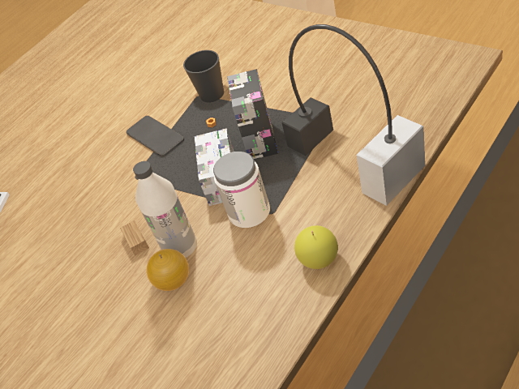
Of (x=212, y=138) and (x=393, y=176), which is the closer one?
(x=393, y=176)

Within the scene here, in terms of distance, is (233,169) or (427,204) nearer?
(233,169)

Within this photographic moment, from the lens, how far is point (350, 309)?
1.998 m

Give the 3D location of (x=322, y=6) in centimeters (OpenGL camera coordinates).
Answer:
(24.6, 73.4, -262.7)

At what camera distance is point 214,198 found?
1.313 metres

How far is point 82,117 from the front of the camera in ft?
5.280

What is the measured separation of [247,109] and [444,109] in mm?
408

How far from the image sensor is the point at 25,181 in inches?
58.82

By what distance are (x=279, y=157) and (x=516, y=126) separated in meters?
0.511

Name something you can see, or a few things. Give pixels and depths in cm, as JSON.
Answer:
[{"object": "cup", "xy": [208, 79], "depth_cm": 148.3}, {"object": "block", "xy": [134, 237], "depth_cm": 127.8}]

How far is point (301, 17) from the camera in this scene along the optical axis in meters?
1.694

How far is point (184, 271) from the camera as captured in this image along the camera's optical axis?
1177 millimetres

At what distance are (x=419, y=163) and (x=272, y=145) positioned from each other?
0.297m

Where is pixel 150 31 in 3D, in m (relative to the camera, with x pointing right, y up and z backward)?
(-0.292, 0.438, -1.800)

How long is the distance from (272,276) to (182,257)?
16.3cm

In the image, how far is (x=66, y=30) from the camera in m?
1.895

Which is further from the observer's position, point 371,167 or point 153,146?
point 153,146

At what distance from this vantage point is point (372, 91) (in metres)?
1.452
